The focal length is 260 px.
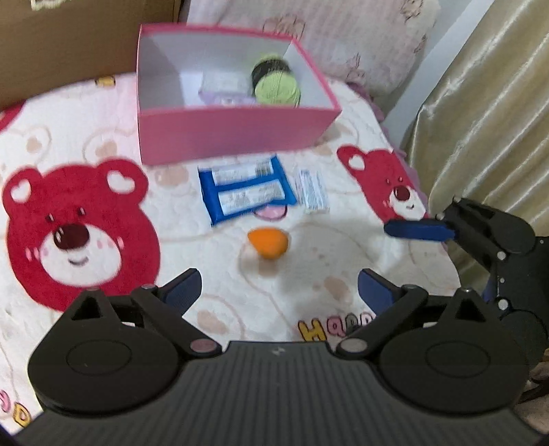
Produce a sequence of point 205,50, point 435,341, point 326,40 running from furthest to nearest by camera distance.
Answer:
1. point 326,40
2. point 205,50
3. point 435,341

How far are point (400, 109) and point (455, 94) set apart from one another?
1.239 ft

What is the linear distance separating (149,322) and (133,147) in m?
0.334

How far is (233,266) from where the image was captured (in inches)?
12.66

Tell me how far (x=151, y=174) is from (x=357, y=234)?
13.26 inches

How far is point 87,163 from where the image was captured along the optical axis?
288 mm

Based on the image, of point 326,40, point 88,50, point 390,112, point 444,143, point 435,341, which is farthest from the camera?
point 390,112

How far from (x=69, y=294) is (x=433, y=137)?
3.222ft

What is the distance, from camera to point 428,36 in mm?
504

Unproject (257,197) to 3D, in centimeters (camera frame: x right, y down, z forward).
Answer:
(-2.8, -2.0, 35.5)

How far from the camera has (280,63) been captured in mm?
408

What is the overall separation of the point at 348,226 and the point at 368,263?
7.1cm

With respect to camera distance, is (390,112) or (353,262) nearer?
(353,262)

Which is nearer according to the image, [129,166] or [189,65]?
[129,166]

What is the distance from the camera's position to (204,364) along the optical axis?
0.051m

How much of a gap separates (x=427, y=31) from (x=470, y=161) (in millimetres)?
444

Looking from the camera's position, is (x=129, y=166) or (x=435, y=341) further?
(x=129, y=166)

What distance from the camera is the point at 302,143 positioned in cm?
42.2

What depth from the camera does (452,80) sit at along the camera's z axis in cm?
56.4

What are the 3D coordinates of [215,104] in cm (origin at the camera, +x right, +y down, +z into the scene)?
(-9.5, -16.6, 36.4)

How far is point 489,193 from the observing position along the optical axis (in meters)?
0.632

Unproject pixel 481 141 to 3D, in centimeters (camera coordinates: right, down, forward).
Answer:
(66.7, -22.9, 61.2)

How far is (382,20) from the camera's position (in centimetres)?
43.6
